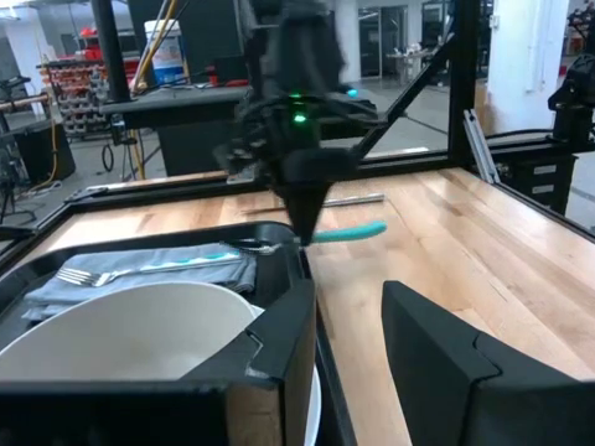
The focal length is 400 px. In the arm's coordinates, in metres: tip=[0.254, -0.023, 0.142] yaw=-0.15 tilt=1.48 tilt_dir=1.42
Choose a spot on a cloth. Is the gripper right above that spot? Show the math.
Cloth: pixel (51, 299)
Going straight down, the gripper lands: below the picture
Offset right in the picture: about -0.306 m
Offset up in the picture: about 0.265 m
Picture right, in the arm's axes = (cos(yaw), sin(yaw)) = (cos(-0.15), sin(-0.15)) = (0.989, -0.149)
Picture up, in the arm's axes = (-sin(yaw), cos(yaw)) = (0.149, 0.989)
Move = offset right * picture right + offset up * picture up = -0.306 * (0.989, -0.149) + 0.265 * (0.149, 0.989) = (-0.263, 0.308) m
New position = tip + move = (0.254, -0.023) + (-0.263, 0.308) = (-0.009, 0.285) m
Length of the move = sqrt((-0.263)^2 + 0.308^2) = 0.405 m
Lined up (within 0.02 m)? 0.405 >= 0.02, so no
